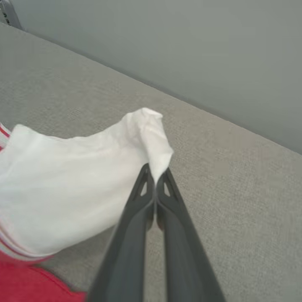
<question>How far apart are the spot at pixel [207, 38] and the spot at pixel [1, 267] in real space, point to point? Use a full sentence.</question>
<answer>The vector from the spot at pixel [207, 38] to the spot at pixel [1, 267] has a length of 47.8 cm.</answer>
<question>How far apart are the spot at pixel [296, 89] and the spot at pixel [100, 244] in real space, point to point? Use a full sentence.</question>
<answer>The vector from the spot at pixel [296, 89] to the spot at pixel [100, 244] has a length of 44.0 cm.</answer>
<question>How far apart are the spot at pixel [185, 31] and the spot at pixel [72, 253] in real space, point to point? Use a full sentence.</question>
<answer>The vector from the spot at pixel [185, 31] to the spot at pixel [72, 253] has a length of 44.2 cm.</answer>
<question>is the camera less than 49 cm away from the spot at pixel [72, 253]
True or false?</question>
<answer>True</answer>
